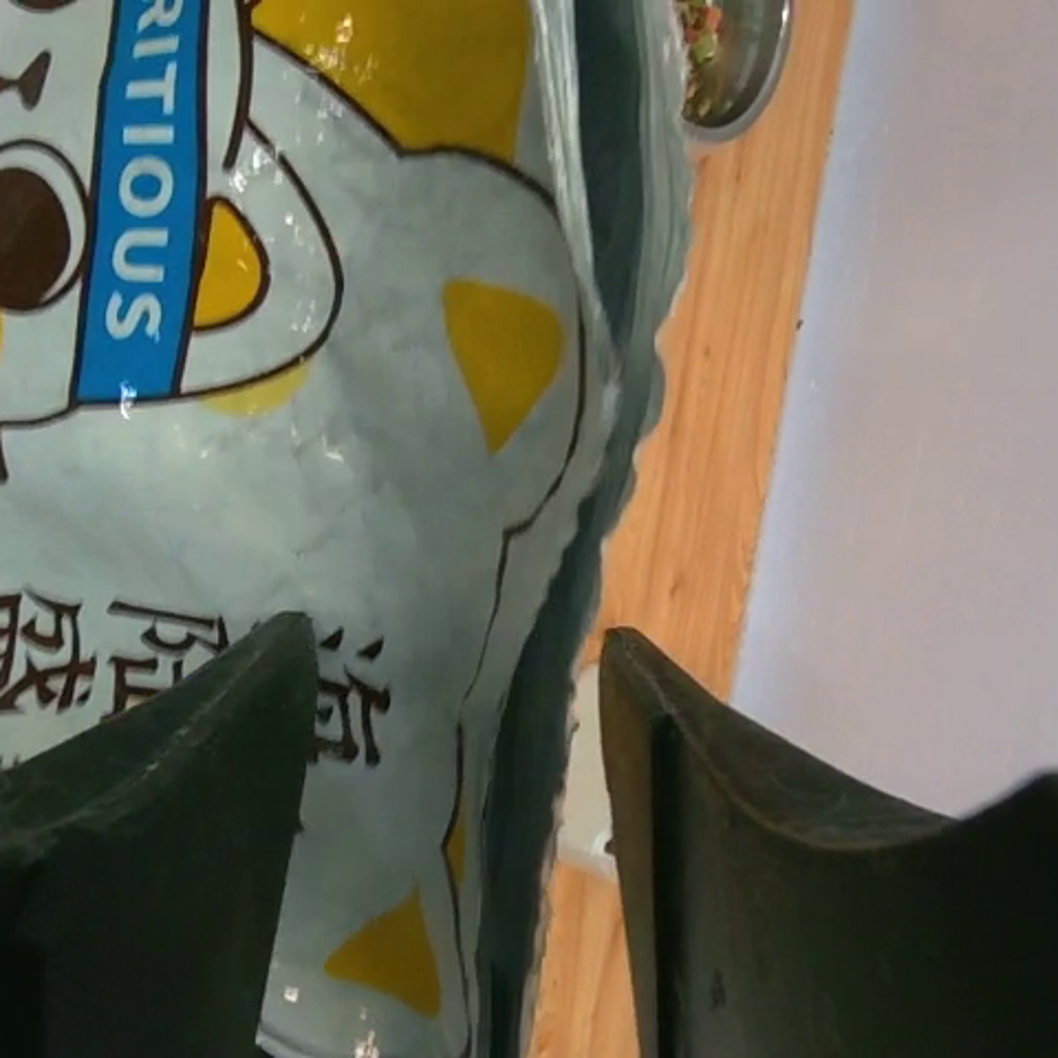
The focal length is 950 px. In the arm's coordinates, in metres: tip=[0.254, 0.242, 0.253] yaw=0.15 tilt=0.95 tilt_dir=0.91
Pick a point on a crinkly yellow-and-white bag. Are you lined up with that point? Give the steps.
Crinkly yellow-and-white bag: at (139, 358)
Spot straight below the gripper: (453, 637)
Gap right in the picture ~ -0.031 m
Gap up in the picture ~ 0.044 m
Picture right, in the arm's axes = (cos(yaw), sin(yaw)) = (cos(0.15), sin(0.15)) = (0.989, 0.149)
Picture up, in the arm's axes = (-sin(yaw), cos(yaw)) = (-0.149, 0.989)
Move = gap right * picture right + gap up * picture up = -0.031 * (0.989, 0.149) + 0.044 * (-0.149, 0.989) = (-0.037, 0.039) m
New position = tip + move = (0.254, 0.242) + (-0.037, 0.039) = (0.217, 0.281) m
Distance to move = sqrt((-0.037)**2 + 0.039**2) = 0.054 m
Lined up (within 0.02 m)? 0.054 >= 0.02, so no
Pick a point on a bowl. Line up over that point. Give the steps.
Bowl: at (737, 54)
Spot straight below the gripper: (453, 637)
Gap right in the picture ~ 0.373 m
Gap up in the picture ~ 0.155 m
Picture right, in the arm's axes = (cos(yaw), sin(yaw)) = (cos(0.15), sin(0.15)) = (0.989, 0.149)
Picture up, in the arm's axes = (-sin(yaw), cos(yaw)) = (-0.149, 0.989)
Move = gap right * picture right + gap up * picture up = 0.373 * (0.989, 0.149) + 0.155 * (-0.149, 0.989) = (0.346, 0.209) m
New position = tip + move = (0.254, 0.242) + (0.346, 0.209) = (0.600, 0.451) m
Distance to move = sqrt(0.346**2 + 0.209**2) = 0.404 m
Lined up before moving (within 0.02 m)? 0.404 >= 0.02, so no
